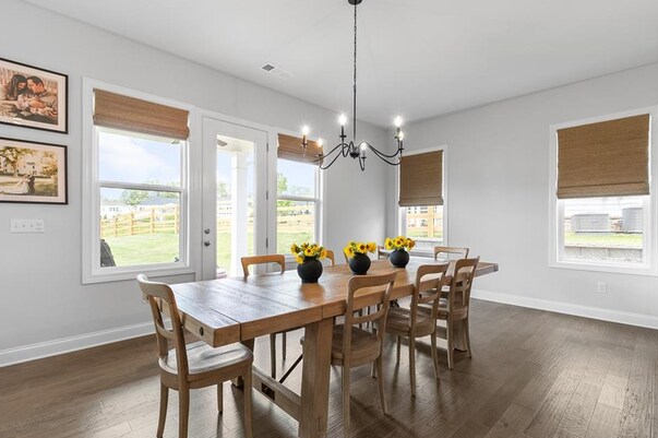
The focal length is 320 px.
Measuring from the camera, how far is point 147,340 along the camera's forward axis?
3085 mm

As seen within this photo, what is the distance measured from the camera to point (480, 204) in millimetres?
4997

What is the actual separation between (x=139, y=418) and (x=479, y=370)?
8.09 ft

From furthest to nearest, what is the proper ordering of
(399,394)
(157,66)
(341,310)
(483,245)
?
1. (483,245)
2. (157,66)
3. (399,394)
4. (341,310)

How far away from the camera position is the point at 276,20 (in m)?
2.85

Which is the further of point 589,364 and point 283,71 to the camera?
point 283,71

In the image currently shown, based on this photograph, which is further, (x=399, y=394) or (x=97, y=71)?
(x=97, y=71)

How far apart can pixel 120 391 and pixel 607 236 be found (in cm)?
534

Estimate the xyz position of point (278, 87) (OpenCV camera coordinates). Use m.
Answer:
(-0.68, -1.75, 4.26)

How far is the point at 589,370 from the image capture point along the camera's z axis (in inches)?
103

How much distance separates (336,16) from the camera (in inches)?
111

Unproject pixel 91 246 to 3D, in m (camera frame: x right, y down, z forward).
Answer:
(-2.22, 0.26, 2.91)

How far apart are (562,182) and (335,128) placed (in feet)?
10.8

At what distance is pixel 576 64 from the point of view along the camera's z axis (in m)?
3.71

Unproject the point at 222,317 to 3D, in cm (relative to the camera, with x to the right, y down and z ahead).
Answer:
(-49, 45, 145)

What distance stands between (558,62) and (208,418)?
4783 millimetres

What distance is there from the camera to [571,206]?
4.27 meters

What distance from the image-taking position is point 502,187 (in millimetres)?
4786

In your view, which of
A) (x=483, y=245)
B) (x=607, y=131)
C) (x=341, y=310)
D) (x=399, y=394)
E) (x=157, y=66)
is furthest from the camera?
(x=483, y=245)

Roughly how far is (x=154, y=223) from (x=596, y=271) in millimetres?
5285

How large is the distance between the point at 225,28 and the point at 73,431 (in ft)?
10.7

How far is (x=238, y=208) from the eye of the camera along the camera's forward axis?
4016 millimetres

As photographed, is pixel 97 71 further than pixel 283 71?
No
